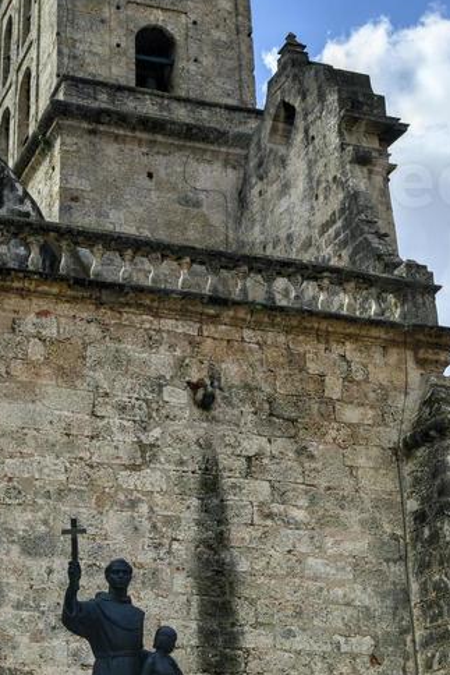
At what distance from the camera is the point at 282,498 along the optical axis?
11.7 m

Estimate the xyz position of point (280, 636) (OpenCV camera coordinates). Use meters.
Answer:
(0.46, 2.52, 11.29)

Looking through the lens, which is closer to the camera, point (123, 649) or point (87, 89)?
point (123, 649)

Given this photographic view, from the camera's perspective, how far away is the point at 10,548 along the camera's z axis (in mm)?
10522

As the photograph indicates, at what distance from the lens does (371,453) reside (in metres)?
12.4

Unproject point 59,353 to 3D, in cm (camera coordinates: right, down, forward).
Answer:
(-145, 14, 1126)

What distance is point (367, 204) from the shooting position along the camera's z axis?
46.9 feet

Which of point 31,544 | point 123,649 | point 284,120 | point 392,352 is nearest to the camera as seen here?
point 123,649

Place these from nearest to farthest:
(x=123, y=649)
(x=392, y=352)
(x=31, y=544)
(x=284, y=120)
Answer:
(x=123, y=649)
(x=31, y=544)
(x=392, y=352)
(x=284, y=120)

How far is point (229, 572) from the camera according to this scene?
11261mm

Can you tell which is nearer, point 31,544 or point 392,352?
point 31,544

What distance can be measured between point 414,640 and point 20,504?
3837 millimetres

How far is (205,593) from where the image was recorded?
11.1 m

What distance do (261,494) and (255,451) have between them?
390mm

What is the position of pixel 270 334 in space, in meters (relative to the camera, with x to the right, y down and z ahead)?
(0.43, -0.04, 12.28)

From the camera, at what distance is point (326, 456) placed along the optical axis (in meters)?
12.1

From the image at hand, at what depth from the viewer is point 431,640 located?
1175cm

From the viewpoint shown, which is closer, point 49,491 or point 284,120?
point 49,491

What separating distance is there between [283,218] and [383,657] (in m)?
6.31

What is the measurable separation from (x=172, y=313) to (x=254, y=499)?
182 cm

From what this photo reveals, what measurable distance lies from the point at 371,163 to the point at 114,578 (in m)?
7.81

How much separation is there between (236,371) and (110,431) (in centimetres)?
142

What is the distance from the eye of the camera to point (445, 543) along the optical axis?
1177 centimetres
